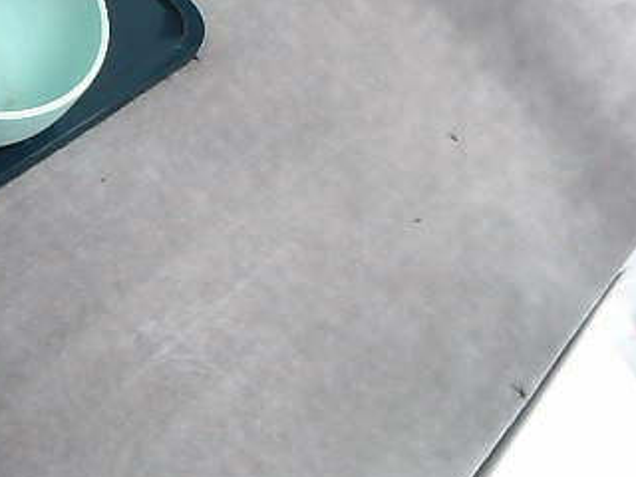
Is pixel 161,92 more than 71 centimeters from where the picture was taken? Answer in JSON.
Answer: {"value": false}
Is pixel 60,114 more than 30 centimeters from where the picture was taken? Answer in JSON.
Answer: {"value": true}
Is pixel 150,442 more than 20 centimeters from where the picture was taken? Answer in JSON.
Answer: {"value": true}
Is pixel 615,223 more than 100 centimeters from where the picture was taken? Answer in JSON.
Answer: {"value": false}
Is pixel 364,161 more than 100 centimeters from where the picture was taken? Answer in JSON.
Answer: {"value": false}
